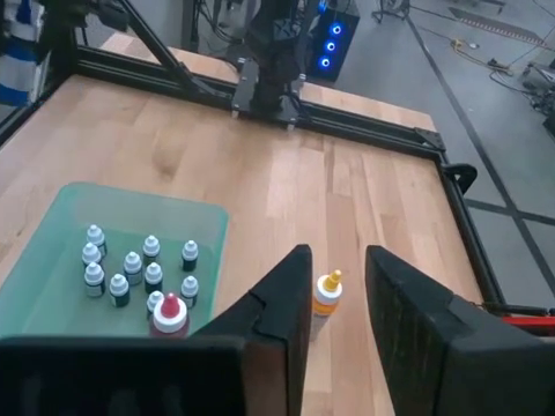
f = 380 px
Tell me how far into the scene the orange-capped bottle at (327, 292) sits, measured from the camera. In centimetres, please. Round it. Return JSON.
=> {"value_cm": 38}
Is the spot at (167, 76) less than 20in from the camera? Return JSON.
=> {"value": false}
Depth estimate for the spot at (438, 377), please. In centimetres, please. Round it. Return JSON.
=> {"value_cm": 6}
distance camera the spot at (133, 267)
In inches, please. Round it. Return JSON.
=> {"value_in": 16}
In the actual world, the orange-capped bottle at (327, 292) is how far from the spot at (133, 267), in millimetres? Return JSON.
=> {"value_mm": 211}
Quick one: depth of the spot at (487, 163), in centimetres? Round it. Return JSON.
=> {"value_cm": 272}
